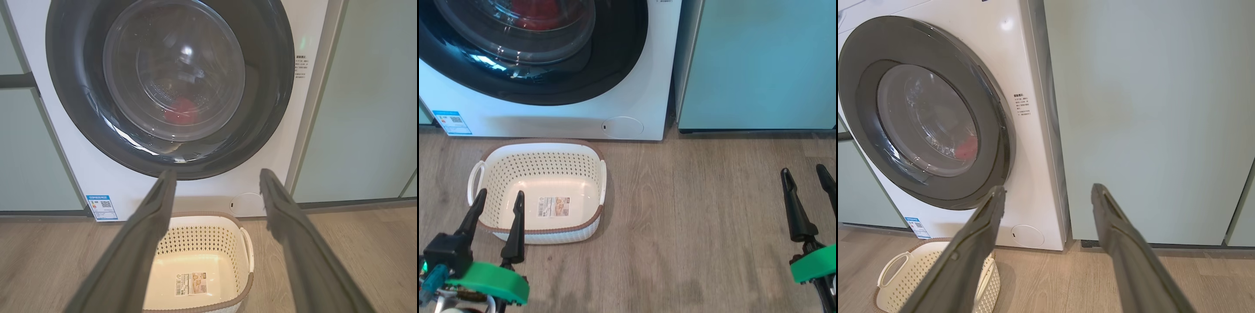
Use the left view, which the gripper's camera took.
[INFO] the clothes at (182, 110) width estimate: 6.6 cm
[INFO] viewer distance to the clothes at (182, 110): 51.0 cm
